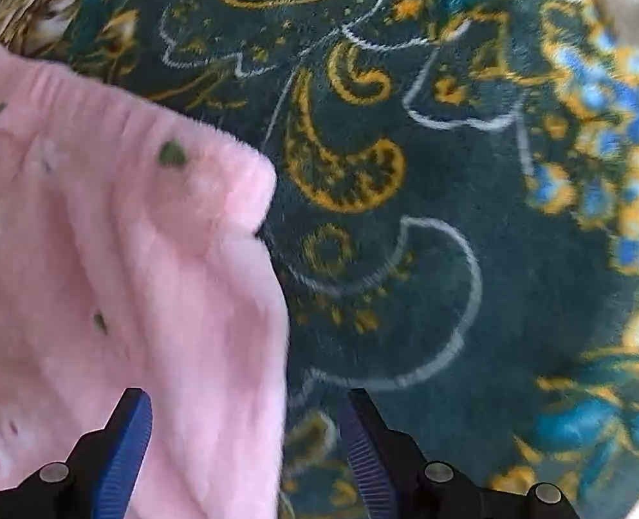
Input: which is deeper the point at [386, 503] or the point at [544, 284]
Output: The point at [544, 284].
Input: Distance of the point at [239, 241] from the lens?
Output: Approximately 144 millimeters.
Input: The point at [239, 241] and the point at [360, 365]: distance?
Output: Approximately 66 millimeters.
